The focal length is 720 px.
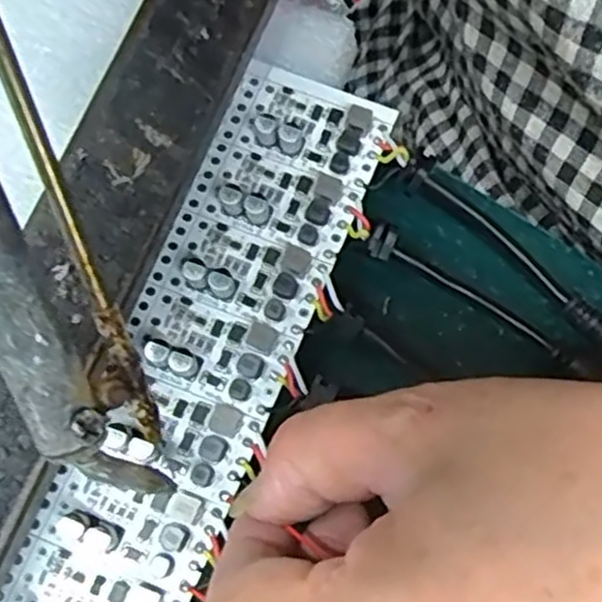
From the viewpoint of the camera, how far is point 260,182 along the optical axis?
0.688 ft

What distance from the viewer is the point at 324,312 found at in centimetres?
19.7

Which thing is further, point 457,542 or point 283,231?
point 283,231

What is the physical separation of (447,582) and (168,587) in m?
0.093

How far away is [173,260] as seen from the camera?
0.662 ft

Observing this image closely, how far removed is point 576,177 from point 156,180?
11.3cm

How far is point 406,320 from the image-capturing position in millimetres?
214

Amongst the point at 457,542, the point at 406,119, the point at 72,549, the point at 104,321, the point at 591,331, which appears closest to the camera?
the point at 457,542

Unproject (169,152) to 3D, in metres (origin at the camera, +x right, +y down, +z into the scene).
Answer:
(-0.033, -0.038, 0.190)

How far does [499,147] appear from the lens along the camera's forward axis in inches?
9.49

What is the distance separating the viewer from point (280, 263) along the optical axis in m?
0.200

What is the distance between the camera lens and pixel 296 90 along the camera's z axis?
218 mm

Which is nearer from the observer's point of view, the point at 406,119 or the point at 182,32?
the point at 182,32

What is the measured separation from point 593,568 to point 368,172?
13.4 cm

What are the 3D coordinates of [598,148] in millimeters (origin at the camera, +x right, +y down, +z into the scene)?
(80, -41, 193)

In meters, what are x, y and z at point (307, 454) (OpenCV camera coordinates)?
(0.001, 0.032, 0.150)

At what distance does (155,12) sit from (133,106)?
0.092ft

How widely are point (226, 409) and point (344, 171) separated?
0.075 meters

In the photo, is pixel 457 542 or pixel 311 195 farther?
pixel 311 195

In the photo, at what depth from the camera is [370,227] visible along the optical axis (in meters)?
0.202

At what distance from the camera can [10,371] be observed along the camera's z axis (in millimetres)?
130

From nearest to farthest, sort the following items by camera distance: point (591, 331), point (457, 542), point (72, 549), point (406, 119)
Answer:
point (457, 542), point (72, 549), point (591, 331), point (406, 119)
